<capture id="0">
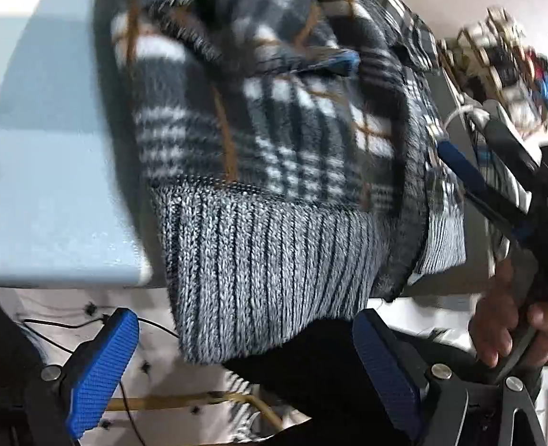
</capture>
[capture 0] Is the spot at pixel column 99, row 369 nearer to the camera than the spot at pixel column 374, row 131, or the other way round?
The spot at pixel column 99, row 369.
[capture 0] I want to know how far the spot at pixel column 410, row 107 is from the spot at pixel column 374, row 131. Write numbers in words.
Thirty-two millimetres.
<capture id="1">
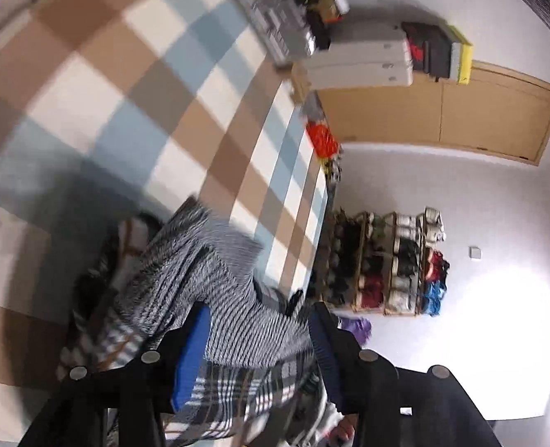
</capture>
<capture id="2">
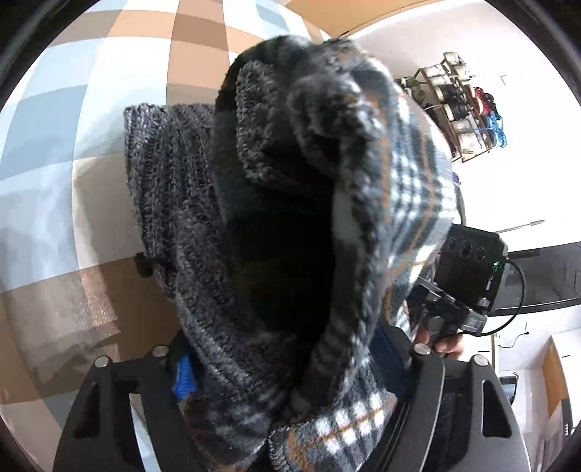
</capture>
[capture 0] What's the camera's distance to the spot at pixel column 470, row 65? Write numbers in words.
One thousand thirty-one millimetres.
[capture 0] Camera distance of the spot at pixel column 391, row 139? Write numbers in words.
One hundred eighty-one millimetres.
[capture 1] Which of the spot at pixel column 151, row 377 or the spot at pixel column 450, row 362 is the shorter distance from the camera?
The spot at pixel column 151, row 377.
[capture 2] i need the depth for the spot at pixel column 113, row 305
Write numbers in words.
One hundred ten millimetres.
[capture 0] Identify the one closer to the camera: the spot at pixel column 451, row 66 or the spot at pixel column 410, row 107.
The spot at pixel column 410, row 107.
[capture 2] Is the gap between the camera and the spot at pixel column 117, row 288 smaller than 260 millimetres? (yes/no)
Yes.
